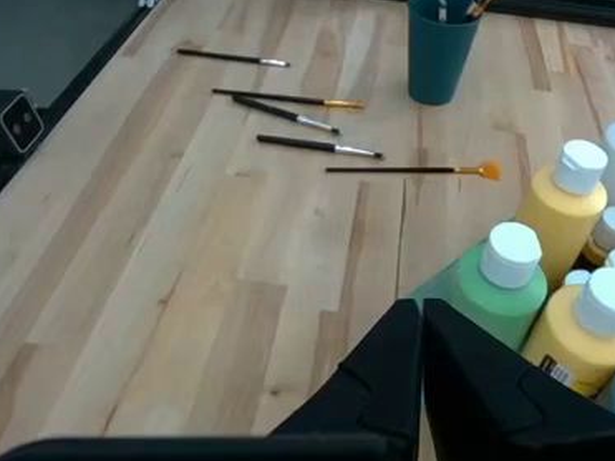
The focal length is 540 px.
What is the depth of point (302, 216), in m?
0.491
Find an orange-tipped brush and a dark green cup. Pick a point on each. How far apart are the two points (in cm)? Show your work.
Orange-tipped brush: at (488, 169), depth ~ 55.7 cm
Dark green cup: at (440, 40), depth ~ 56.3 cm
Gap in the image plane ~ 14.5 cm
Depth gap = 56.3 - 55.7 = 0.6 cm
Straight-line distance = sqrt(gap in the image plane**2 + depth gap**2) = sqrt(14.5**2 + 0.6**2) = 14.5 cm
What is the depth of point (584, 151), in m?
0.320
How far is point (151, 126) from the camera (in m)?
0.556
